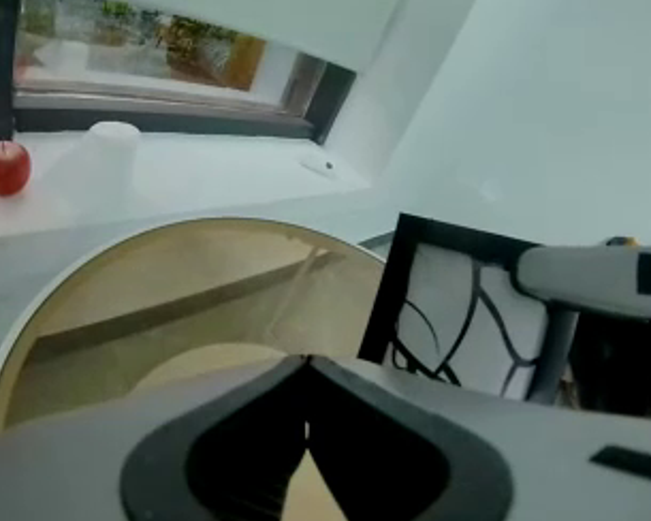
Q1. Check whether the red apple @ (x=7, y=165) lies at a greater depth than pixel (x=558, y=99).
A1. no

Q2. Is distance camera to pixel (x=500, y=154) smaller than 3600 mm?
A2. yes

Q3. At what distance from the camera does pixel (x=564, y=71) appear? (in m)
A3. 1.254 m

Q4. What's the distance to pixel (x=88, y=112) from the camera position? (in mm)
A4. 520 mm

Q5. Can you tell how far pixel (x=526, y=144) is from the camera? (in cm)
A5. 148.7 cm

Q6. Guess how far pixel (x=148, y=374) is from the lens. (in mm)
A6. 492 mm

